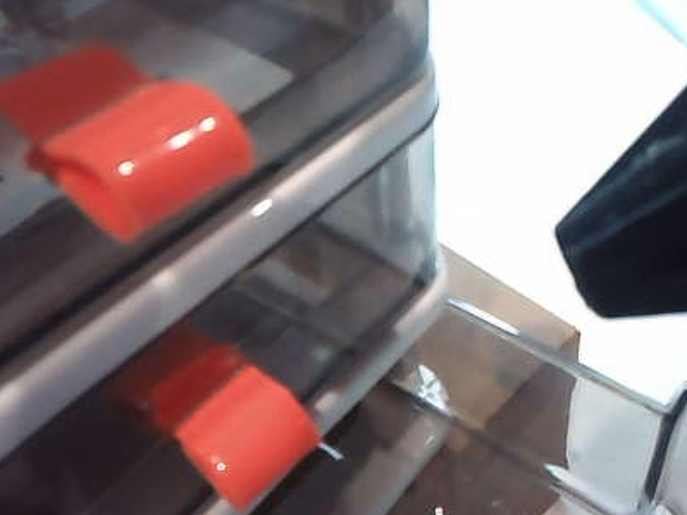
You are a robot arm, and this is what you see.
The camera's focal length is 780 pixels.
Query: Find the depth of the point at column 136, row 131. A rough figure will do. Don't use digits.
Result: eighty-one millimetres
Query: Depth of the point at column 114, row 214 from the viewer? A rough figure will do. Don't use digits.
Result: seventy-nine millimetres
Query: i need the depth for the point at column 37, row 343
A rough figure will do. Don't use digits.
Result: ninety-four millimetres
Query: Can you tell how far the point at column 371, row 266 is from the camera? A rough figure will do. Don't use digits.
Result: one hundred forty-three millimetres
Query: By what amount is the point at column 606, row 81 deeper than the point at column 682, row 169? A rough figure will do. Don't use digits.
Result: three hundred eighty-six millimetres
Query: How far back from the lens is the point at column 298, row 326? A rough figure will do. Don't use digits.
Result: one hundred thirty-five millimetres
